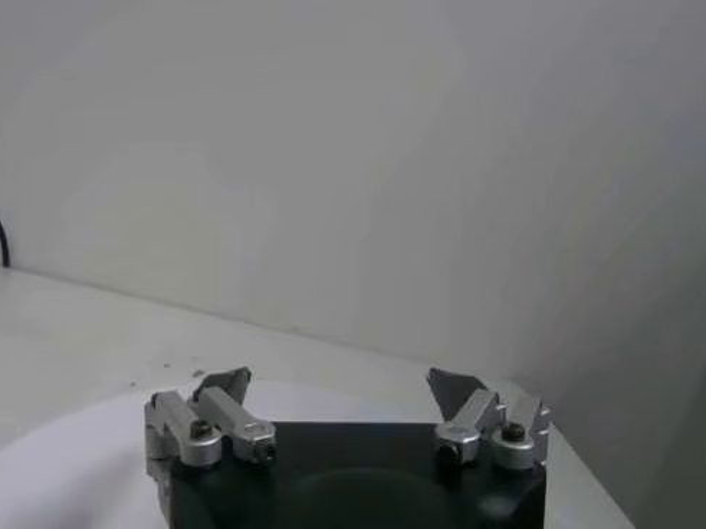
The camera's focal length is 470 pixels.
greater camera distance (the flat white plate at (55, 454), point (19, 194)): Point (19, 194)
point (176, 69) distance from lens: 503 mm
sensor-to-point (32, 200) distance: 533 mm
point (506, 197) distance to camera: 524 mm
